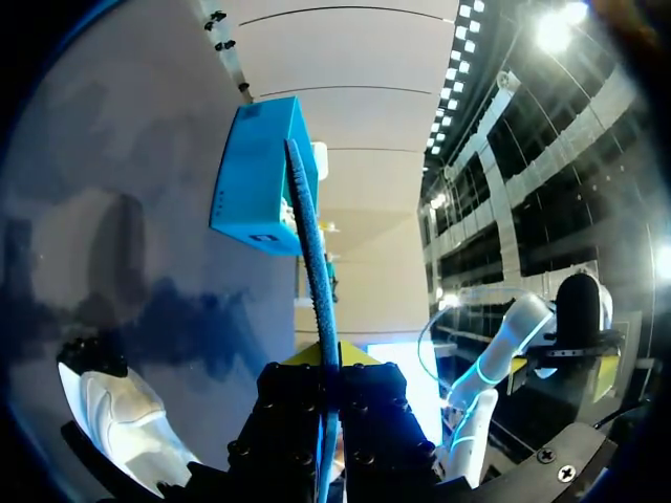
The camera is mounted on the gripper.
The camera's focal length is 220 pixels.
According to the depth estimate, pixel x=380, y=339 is 7.1ft from the camera.
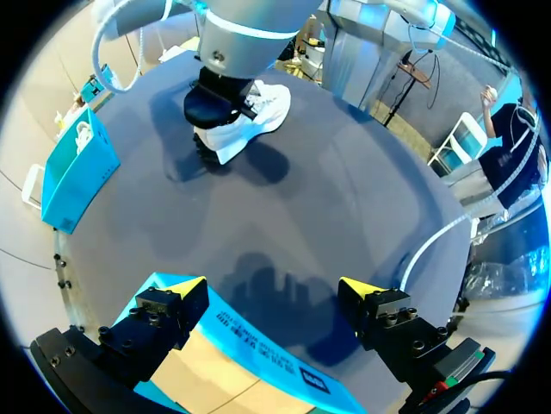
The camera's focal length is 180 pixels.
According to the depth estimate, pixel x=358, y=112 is 1.6ft from the camera.
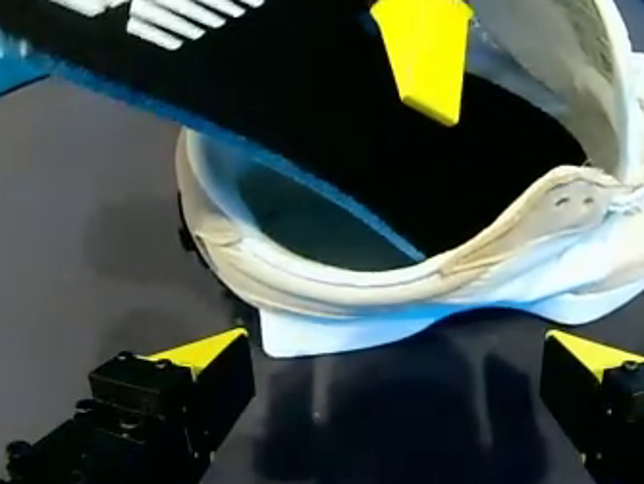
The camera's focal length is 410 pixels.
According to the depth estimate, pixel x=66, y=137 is 1.0ft from the camera.
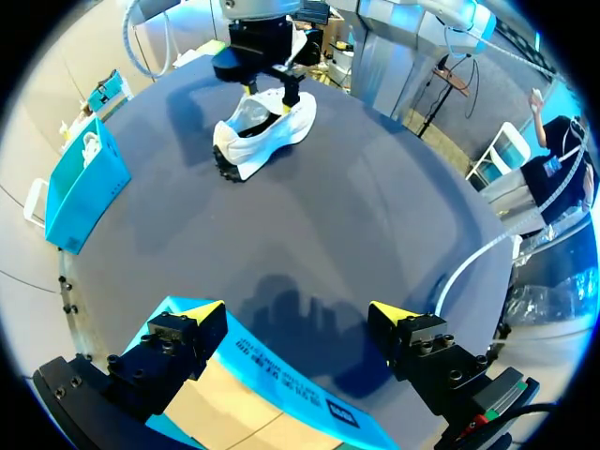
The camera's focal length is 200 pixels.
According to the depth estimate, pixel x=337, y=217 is 1.2ft from the camera.
